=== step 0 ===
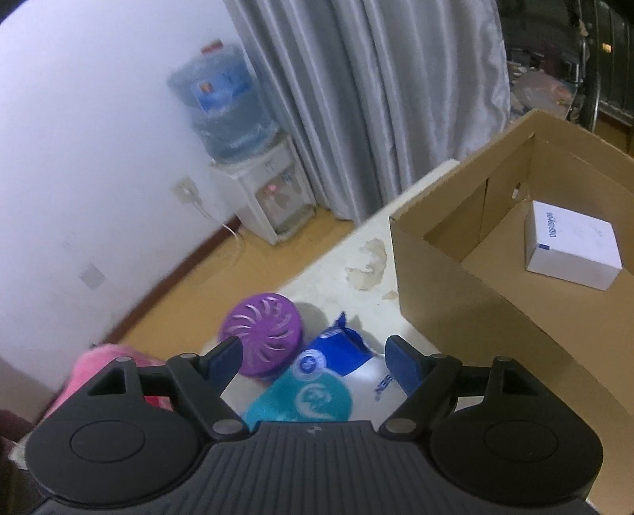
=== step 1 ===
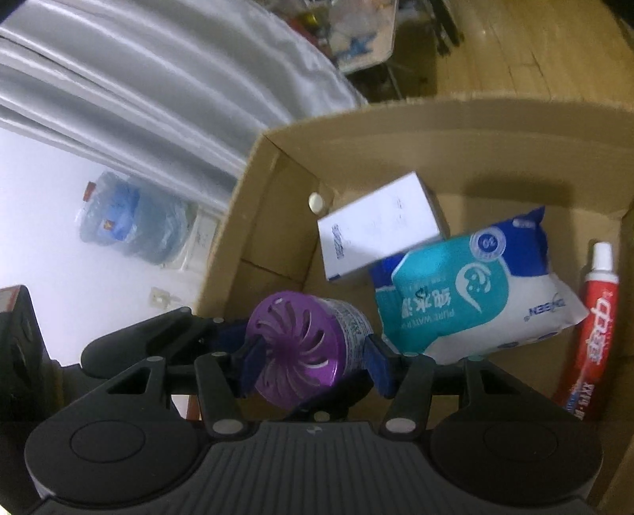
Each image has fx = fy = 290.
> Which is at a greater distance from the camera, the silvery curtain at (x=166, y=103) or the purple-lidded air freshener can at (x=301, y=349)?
the silvery curtain
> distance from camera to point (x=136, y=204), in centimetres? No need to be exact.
about 81cm
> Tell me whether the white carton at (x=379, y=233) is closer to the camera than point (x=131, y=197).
yes
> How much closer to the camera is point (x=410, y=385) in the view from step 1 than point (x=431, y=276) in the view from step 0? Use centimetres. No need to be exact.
8cm
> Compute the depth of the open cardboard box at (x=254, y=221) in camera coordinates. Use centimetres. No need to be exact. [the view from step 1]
about 24cm
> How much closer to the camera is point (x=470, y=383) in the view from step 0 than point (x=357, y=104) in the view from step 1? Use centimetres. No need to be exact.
52cm
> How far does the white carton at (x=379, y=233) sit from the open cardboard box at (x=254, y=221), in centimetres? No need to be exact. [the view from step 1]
about 10cm
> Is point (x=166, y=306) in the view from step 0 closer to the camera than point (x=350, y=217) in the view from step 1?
no
